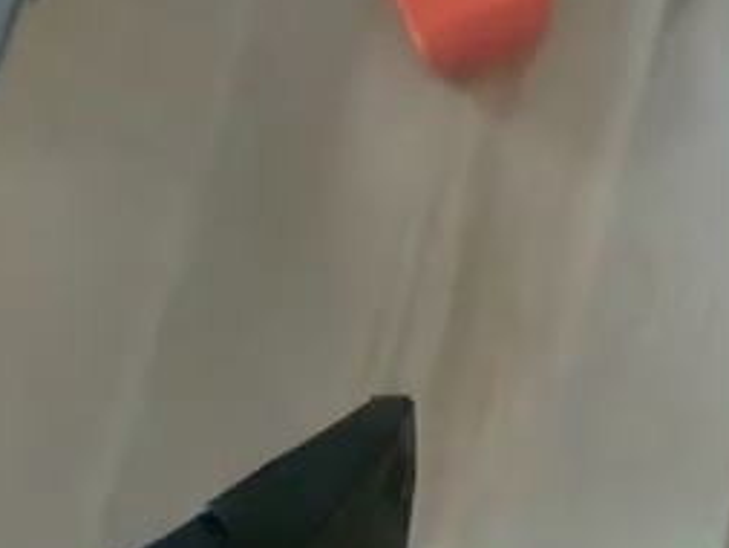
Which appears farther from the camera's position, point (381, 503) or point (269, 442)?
point (269, 442)

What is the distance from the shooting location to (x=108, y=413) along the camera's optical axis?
8.88 inches

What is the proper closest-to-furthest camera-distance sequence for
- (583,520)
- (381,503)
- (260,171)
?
(381,503) < (583,520) < (260,171)

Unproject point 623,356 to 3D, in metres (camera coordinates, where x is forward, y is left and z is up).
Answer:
(0.203, -0.058, -0.018)

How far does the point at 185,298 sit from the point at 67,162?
0.141 feet

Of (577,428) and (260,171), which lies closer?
(577,428)

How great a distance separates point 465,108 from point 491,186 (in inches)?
0.76

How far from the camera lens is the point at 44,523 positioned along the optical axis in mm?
226

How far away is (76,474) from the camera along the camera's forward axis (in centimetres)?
22.6

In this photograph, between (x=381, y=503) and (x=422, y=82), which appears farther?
(x=422, y=82)

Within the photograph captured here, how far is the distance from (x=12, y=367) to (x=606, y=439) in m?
0.136

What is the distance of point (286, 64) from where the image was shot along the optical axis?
22.6 centimetres

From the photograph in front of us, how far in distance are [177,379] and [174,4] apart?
88 mm

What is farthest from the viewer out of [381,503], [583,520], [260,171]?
[260,171]

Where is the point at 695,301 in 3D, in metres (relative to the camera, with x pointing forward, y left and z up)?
(0.201, -0.074, -0.006)

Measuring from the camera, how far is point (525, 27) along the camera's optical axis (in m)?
0.202

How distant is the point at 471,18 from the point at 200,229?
81mm

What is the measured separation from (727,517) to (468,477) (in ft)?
0.191

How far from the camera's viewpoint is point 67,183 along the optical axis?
233 millimetres

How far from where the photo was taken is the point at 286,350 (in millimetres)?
219

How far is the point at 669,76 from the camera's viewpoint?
0.678 ft

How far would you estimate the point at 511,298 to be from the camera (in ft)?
0.687

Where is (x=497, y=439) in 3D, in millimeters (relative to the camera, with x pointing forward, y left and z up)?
(207, -30, -37)
